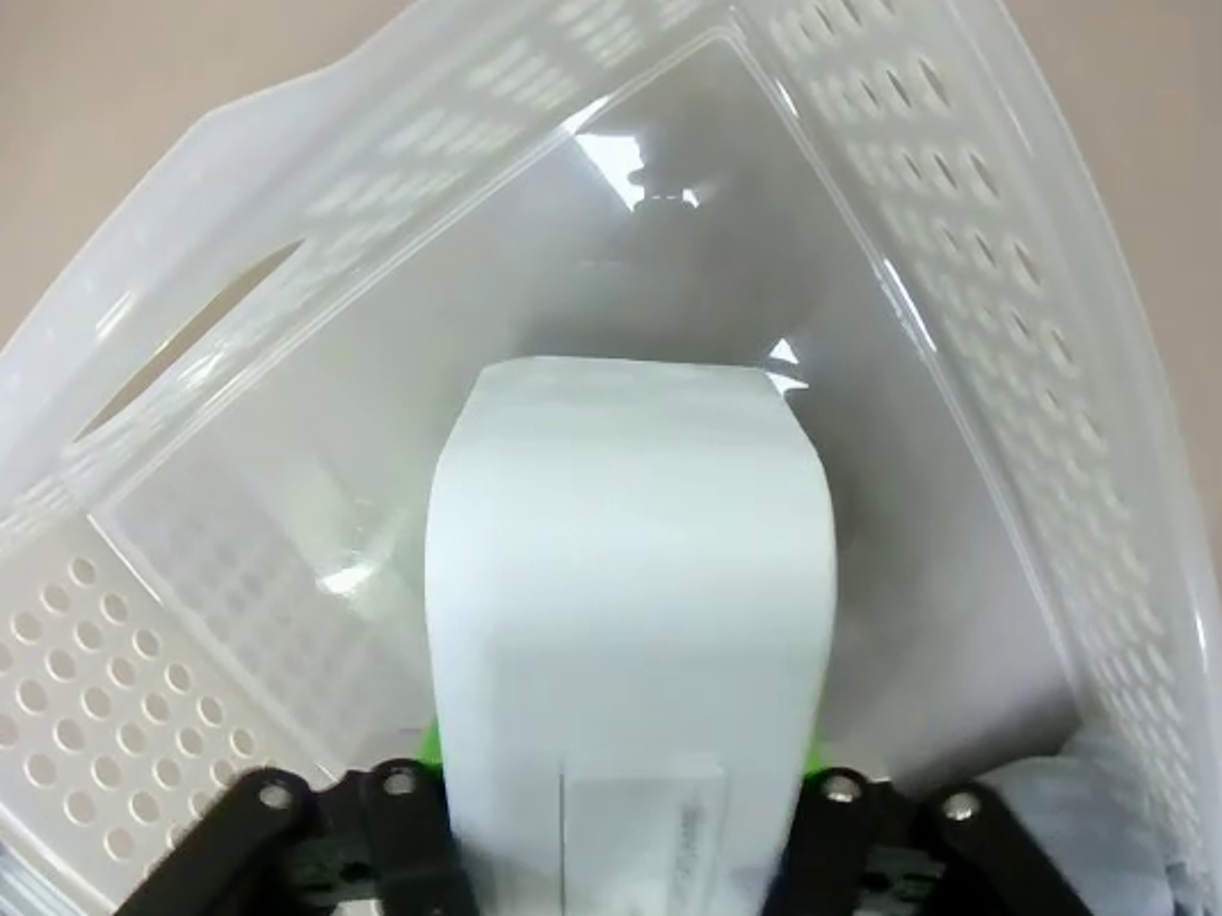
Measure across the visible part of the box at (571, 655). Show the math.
Actual span ≈ 4.2 cm
Opposite edges: (432, 655), (827, 655)
Span in the image = 827 - 432 = 395 px
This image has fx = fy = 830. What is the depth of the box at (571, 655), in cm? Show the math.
Distance = focal length * actual span / span in the image = 830 * 4.2 / 395 = 8.8 cm
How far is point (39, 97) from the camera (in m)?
0.150
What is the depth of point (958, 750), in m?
0.189
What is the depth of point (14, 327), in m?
0.172
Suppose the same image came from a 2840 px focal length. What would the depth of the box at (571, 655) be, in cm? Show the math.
Distance = focal length * actual span / span in the image = 2840 * 4.2 / 395 = 30.2 cm
